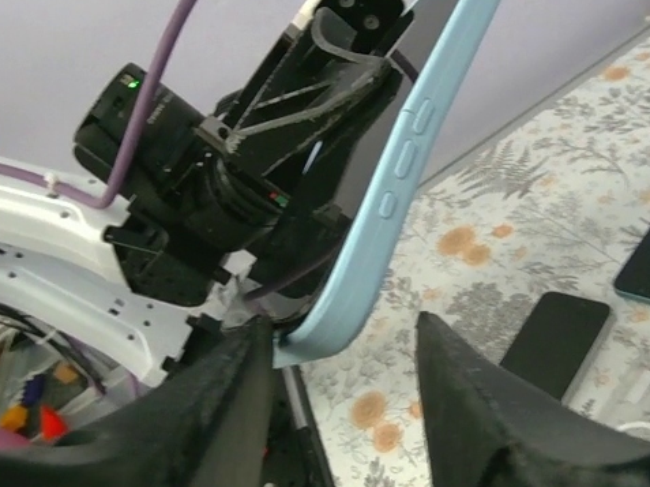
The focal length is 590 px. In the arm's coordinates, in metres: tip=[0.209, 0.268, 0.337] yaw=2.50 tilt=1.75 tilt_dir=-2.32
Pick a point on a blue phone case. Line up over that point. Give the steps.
Blue phone case: pixel (327, 329)
Spot straight below the gripper: (344, 323)
Gap right in the image ~ 0.001 m
Gap up in the image ~ -0.009 m
Image right, in the arm's axes = (cos(yaw), sin(yaw)) = (cos(2.50), sin(2.50)) = (-0.801, 0.598)
Image up, in the arm's axes = (-sin(yaw), cos(yaw)) = (-0.598, -0.801)
Move = gap right * image right + gap up * image up = 0.001 * (-0.801, 0.598) + (-0.009) * (-0.598, -0.801) = (0.005, 0.008) m
New position = tip + move = (0.209, 0.268) + (0.005, 0.008) = (0.214, 0.276) m
Distance to move = sqrt(0.005**2 + 0.008**2) = 0.009 m
Lined up already (within 0.02 m)? 0.009 < 0.02, so yes
